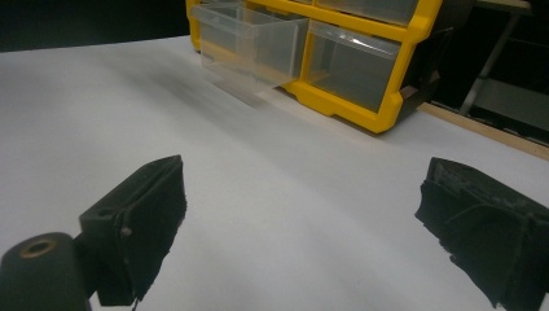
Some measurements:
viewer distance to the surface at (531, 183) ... 292 mm
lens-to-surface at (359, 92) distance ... 338 mm
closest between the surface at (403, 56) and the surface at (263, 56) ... the surface at (403, 56)
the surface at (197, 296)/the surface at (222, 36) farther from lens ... the surface at (222, 36)
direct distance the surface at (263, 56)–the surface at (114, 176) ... 200 mm
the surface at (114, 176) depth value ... 239 mm
